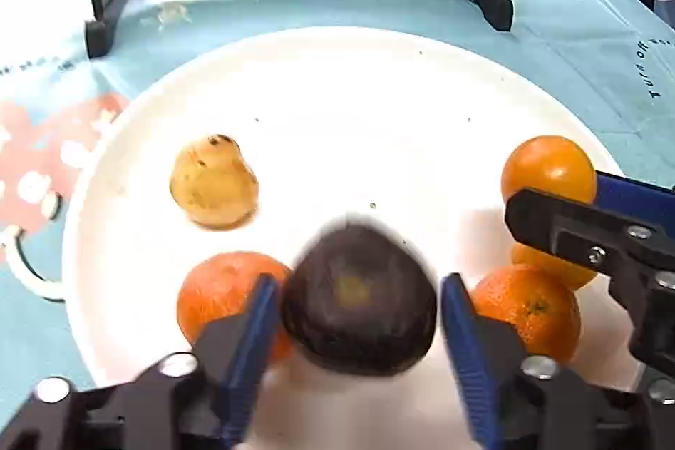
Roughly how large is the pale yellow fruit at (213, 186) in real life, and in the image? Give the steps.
Real span ≈ 4.0 cm
Edges: (190, 143), (235, 227)
Apparent span = √((235 − 190)² + (227 − 143)²) = 95 px
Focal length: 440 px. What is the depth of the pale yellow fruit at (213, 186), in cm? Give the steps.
Depth = focal length × real span ÷ apparent span = 440 × 4.0 ÷ 95 = 18.5 cm
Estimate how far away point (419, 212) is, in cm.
20.6
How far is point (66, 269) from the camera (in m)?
0.132
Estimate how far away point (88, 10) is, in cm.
31.7
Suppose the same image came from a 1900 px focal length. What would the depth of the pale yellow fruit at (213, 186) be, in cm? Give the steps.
Depth = focal length × real span ÷ apparent span = 1900 × 4.0 ÷ 95 = 80.0 cm
